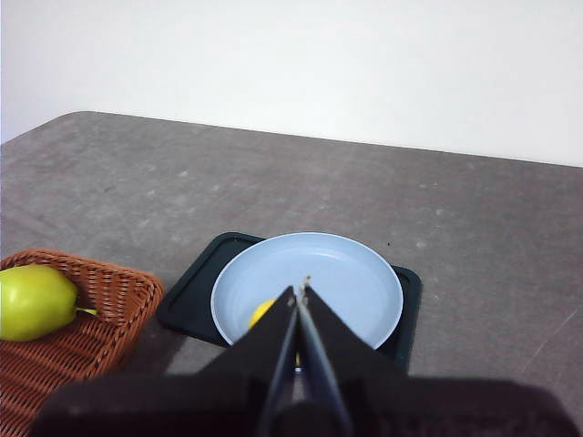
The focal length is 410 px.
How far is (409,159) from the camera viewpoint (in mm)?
721

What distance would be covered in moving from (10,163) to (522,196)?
2.896ft

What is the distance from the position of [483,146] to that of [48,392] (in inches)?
27.61

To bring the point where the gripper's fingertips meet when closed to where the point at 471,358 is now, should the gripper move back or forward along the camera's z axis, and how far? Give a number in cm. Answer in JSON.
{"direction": "forward", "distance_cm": 27.0}

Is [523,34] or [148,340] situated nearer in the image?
[148,340]

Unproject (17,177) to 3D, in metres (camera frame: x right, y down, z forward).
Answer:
(-0.491, -0.070, 0.720)

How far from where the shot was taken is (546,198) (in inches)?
23.90

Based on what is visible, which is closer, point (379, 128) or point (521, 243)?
point (521, 243)

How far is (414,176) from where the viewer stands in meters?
0.672

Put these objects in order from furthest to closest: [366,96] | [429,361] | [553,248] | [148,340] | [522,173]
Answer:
[366,96]
[522,173]
[553,248]
[148,340]
[429,361]

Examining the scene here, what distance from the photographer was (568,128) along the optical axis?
65.1 cm

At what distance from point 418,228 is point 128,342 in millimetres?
382

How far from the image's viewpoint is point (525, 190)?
0.623 meters

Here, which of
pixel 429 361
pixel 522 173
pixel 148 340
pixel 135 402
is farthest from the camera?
pixel 522 173

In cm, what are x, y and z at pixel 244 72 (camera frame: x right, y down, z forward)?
(-10.3, -27.7, 78.4)

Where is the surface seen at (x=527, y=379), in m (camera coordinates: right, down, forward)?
(0.207, 0.146, 0.372)

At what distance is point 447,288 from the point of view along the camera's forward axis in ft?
1.536

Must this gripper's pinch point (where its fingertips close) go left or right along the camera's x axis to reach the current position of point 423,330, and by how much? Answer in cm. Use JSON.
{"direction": "right", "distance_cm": 12.6}

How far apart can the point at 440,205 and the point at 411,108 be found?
0.678 feet

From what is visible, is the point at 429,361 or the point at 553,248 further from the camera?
the point at 553,248

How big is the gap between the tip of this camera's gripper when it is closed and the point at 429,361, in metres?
0.315

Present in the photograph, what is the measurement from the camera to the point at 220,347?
0.413m

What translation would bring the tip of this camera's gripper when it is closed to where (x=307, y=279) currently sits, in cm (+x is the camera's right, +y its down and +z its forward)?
(0.9, 3.9, 33.2)

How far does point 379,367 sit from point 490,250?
1.604ft

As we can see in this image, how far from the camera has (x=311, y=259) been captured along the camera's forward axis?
495 millimetres

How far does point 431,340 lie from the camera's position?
41.1 cm

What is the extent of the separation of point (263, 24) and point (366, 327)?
0.560 meters
